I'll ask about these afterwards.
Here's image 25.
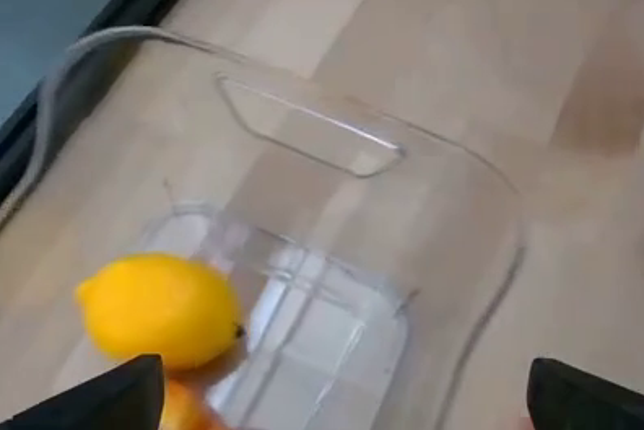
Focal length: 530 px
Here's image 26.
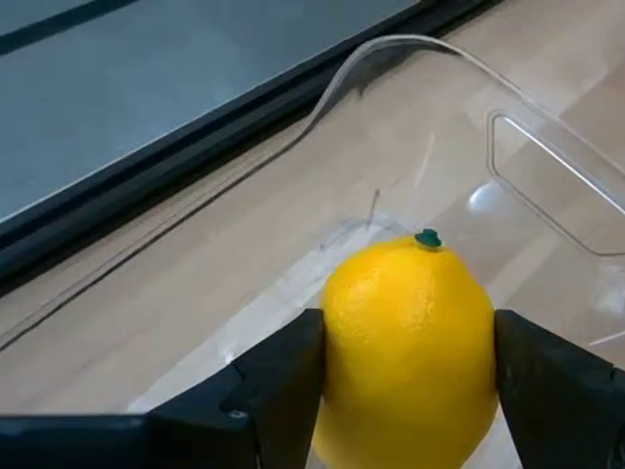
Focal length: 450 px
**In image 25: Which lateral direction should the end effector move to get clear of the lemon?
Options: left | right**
right

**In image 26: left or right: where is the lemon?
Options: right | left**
right

